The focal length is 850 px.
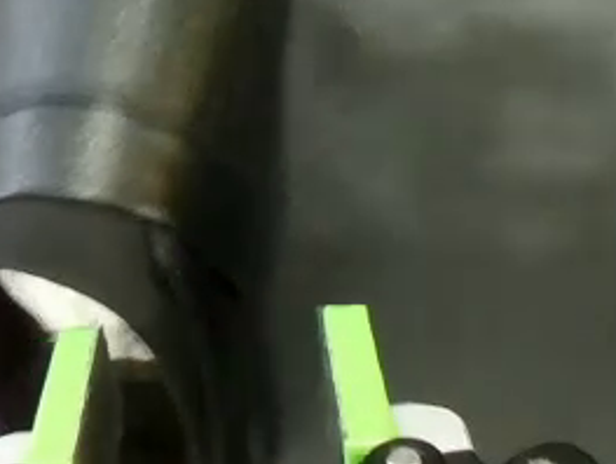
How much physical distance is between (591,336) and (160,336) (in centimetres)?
13.6

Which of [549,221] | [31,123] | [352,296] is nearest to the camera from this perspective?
[31,123]

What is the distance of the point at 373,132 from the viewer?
24.4 cm

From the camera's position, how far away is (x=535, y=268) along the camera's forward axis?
243 mm

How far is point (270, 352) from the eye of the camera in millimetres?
270

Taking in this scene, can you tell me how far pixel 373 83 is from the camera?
9.42 inches

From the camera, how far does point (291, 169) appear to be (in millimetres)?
253

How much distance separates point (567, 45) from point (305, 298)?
108 mm

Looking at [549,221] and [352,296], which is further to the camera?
[352,296]

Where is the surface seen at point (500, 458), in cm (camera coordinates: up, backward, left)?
(-7.2, -26.1, -6.2)

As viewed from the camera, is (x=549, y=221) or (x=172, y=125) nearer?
(x=172, y=125)

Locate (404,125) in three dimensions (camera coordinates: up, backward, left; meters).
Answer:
(0.030, -0.241, -0.028)

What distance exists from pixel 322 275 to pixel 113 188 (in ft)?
0.34

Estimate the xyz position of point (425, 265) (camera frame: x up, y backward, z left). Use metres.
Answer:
(-0.010, -0.251, -0.035)

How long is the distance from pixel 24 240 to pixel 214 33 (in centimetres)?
6.3

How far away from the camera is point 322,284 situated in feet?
0.85

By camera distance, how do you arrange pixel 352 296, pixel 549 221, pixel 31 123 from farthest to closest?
pixel 352 296, pixel 549 221, pixel 31 123

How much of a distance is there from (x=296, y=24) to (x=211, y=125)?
0.07m

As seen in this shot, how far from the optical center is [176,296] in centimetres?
17.5

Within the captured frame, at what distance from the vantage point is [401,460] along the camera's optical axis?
0.11 m

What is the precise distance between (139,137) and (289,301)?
10.3 centimetres

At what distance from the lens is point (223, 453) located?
0.19m
